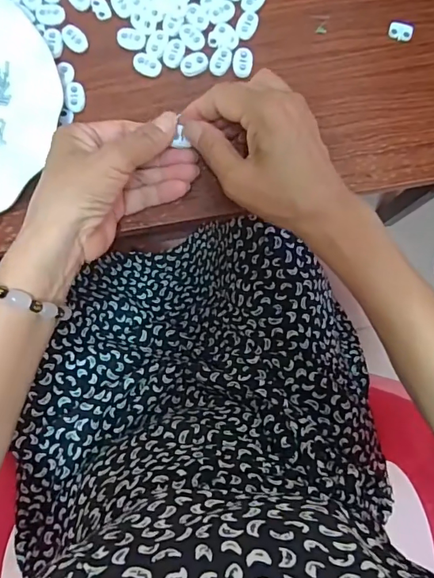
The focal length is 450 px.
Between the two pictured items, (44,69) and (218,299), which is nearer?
(44,69)

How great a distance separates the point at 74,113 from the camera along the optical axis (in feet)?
1.22

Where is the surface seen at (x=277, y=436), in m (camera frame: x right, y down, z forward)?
(0.055, 0.134, 0.401)

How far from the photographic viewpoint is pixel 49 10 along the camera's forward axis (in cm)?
38.2

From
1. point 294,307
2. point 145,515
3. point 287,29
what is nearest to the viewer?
point 145,515

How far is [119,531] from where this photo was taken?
236mm

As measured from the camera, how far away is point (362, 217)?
313 millimetres

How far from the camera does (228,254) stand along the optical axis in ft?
1.68

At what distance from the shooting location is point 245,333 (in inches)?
18.82

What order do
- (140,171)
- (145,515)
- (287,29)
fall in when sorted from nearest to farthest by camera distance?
(145,515), (140,171), (287,29)

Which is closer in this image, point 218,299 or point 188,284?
point 218,299

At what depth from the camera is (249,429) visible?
41.6 cm

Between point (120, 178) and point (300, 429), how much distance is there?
260mm

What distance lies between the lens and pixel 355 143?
37.6 centimetres

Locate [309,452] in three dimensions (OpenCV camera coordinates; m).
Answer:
(0.079, 0.139, 0.375)

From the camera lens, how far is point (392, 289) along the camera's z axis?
30.7 centimetres

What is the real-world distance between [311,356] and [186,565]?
28.0 cm

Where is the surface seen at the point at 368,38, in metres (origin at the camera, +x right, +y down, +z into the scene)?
(0.124, -0.205, 0.386)

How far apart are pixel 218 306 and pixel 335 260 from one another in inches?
9.08

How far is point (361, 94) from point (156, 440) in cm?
34.4

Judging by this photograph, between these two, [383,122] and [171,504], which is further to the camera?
[383,122]

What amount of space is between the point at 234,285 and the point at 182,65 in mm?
217
